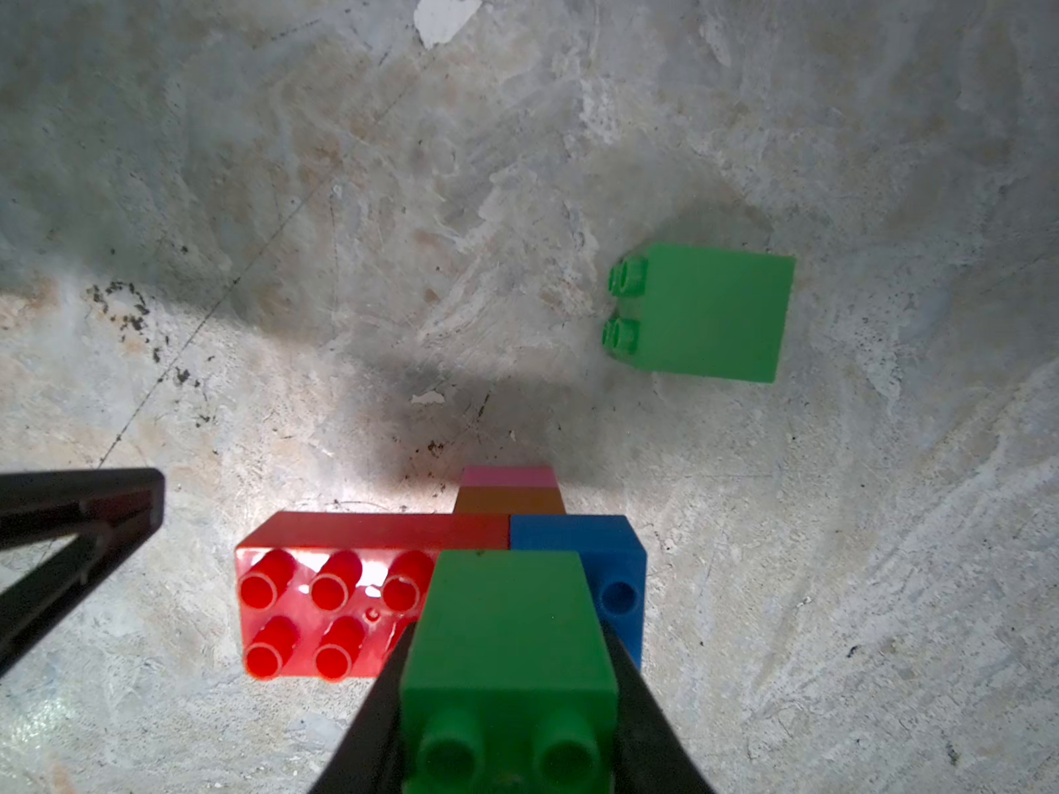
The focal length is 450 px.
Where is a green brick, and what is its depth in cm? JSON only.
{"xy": [506, 690], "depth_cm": 6.1}
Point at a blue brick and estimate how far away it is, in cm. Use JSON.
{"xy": [599, 536], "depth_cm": 10.1}
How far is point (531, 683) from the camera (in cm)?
6.2
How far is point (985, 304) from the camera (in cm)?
14.3
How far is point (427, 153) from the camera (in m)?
0.135
